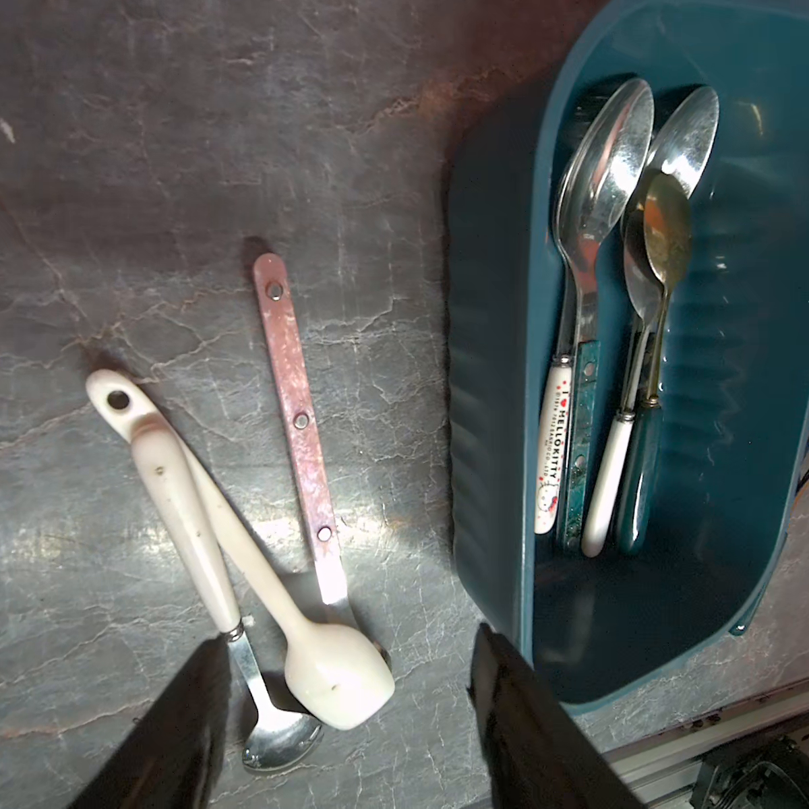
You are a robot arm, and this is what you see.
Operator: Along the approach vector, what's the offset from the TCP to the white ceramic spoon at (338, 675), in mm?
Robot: 56 mm
